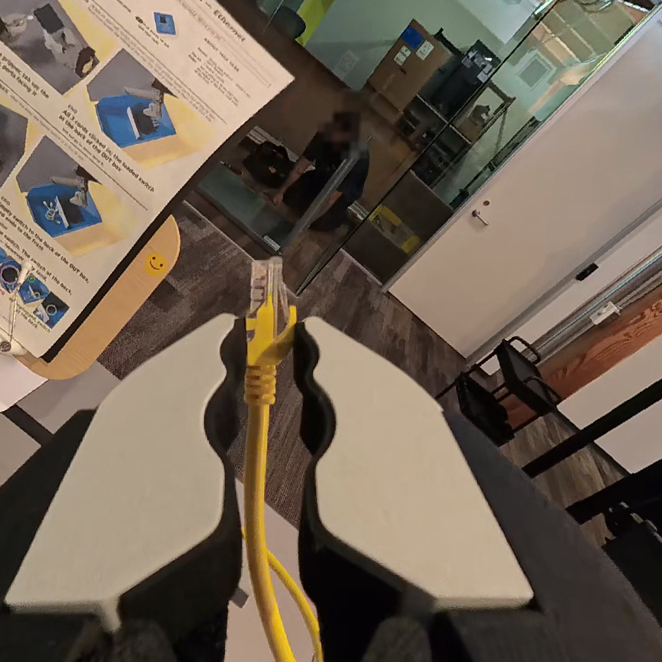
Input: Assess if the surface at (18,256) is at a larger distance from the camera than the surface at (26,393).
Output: no
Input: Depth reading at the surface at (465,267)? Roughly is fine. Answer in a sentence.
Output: The depth is 417 centimeters.
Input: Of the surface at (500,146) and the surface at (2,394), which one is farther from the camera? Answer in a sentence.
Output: The surface at (500,146), it's more distant.
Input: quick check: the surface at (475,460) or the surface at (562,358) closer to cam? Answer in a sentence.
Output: The surface at (475,460) sits closer.
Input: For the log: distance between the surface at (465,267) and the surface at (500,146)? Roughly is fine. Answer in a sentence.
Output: It comes to 91 centimeters.
